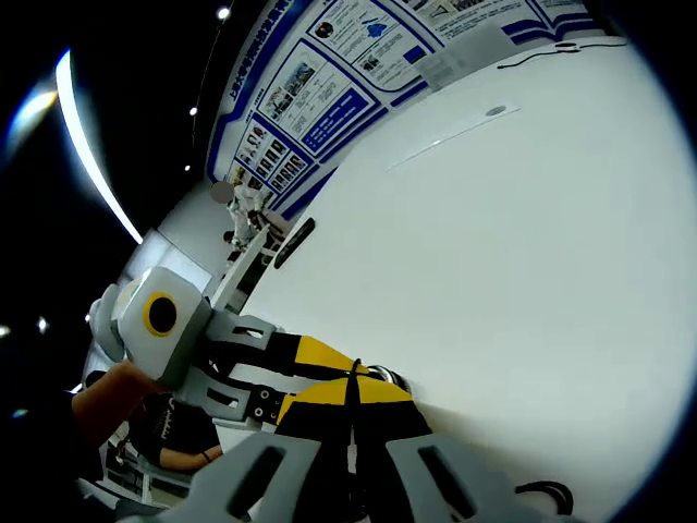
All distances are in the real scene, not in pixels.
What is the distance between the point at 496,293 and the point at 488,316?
0.016m

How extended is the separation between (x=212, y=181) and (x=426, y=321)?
15.021 feet

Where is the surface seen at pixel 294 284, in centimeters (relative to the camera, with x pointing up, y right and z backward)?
(-2.6, -10.5, -40.4)

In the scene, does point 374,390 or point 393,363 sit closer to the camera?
point 374,390

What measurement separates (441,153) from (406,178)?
0.070m

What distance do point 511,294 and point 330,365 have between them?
11.7cm

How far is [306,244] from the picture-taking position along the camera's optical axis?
51.1cm

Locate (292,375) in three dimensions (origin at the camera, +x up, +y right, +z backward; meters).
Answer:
(-0.072, -0.042, -0.144)

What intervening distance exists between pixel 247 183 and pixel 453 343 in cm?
381.2

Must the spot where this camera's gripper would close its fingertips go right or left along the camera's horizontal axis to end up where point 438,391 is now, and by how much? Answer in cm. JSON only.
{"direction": "right", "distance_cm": 4.5}

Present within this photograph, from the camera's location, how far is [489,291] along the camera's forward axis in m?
0.128

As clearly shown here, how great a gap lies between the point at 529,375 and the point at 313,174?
2919mm

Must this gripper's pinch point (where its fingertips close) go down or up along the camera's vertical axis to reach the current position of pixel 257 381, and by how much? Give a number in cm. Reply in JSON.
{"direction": "down", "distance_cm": 9.6}

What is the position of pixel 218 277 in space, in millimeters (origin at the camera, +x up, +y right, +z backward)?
(-113, -2258, -3408)

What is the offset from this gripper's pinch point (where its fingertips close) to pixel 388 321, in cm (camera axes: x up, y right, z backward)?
(2.0, 2.4, -5.6)

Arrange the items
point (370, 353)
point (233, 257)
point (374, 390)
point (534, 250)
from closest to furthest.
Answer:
1. point (374, 390)
2. point (534, 250)
3. point (370, 353)
4. point (233, 257)

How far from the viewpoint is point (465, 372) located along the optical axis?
10.9cm

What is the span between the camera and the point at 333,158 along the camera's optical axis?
2.361 metres

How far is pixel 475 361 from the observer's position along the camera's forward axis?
0.109 meters

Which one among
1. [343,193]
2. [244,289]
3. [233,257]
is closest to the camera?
[343,193]

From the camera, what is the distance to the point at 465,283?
0.482 feet

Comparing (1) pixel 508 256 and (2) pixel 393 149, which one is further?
(2) pixel 393 149

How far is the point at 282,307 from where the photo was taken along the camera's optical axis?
0.379m

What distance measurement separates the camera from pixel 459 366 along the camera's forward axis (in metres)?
0.114

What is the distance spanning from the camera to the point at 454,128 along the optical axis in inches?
12.69

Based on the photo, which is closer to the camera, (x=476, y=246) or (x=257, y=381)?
(x=476, y=246)

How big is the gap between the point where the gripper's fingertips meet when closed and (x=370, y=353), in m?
0.049
